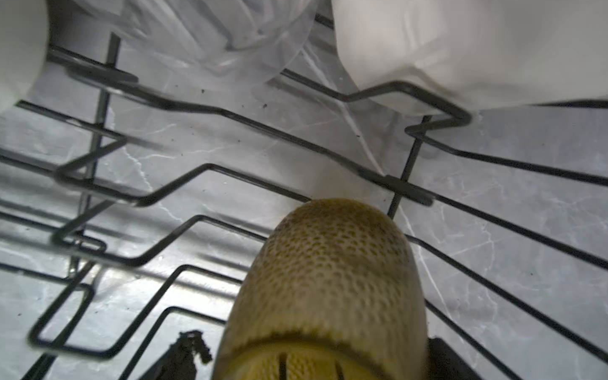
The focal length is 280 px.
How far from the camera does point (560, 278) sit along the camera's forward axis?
0.658 feet

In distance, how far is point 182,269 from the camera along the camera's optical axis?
6.73 inches

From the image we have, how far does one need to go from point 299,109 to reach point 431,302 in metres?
0.151

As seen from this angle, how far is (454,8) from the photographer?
0.201 ft

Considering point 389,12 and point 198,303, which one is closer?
point 389,12

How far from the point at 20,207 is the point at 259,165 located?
130 mm

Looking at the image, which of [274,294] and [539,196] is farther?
[539,196]

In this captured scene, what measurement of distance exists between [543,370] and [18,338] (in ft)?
1.188

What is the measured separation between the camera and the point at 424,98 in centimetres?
7.9

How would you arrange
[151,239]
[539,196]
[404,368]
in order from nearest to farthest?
1. [404,368]
2. [151,239]
3. [539,196]

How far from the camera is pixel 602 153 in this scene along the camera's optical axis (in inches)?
7.22

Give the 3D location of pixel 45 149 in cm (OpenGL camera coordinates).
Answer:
(-13.4, 2.0, -14.9)

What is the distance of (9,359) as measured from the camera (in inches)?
6.78

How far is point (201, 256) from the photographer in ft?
0.559

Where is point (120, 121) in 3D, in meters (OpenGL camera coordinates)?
(-0.096, 0.034, -0.150)

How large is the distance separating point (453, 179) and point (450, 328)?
10.3 centimetres

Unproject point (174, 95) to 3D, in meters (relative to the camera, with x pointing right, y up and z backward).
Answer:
(-0.068, 0.046, -0.150)

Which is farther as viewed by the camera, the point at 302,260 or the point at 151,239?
the point at 151,239

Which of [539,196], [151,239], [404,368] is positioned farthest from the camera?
[539,196]

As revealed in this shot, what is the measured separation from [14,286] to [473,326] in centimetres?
29.3

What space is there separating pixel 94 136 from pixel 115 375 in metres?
0.141

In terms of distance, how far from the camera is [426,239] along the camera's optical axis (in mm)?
183

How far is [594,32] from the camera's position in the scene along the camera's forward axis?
4.6 centimetres
